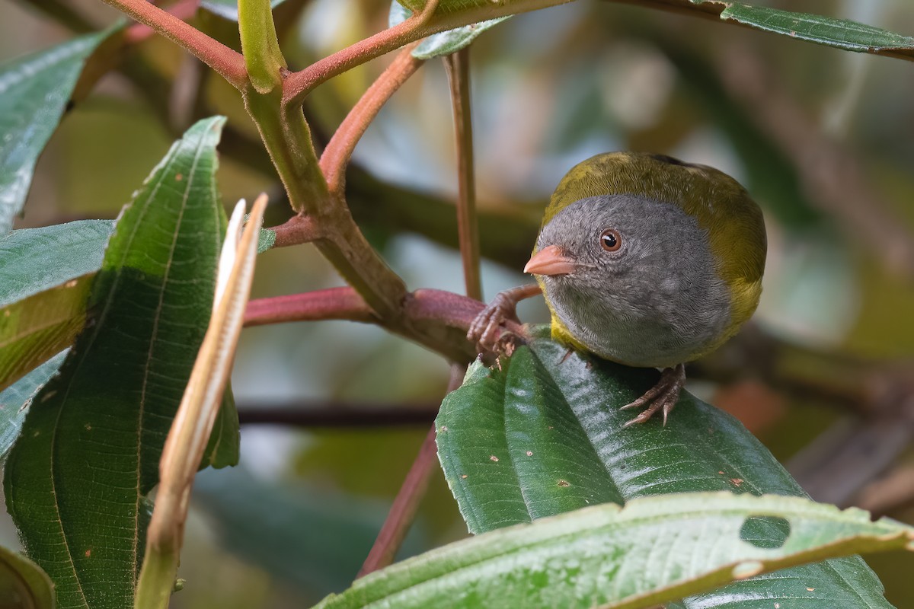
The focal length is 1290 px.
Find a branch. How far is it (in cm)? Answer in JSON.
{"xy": [420, 315], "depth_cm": 25.2}
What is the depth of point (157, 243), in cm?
19.7
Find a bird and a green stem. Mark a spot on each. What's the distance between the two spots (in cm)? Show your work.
Bird: at (643, 266), depth ≈ 30.2 cm
Green stem: at (464, 170), depth ≈ 27.0 cm
Offset in the image plane ≈ 4.6 cm
Depth offset = 30.2 − 27.0 = 3.2 cm
Straight-line distance = √(offset in the image plane² + depth offset²) = √(4.6² + 3.2²) = 5.6 cm
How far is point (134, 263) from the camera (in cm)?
19.8
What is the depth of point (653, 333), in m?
0.292
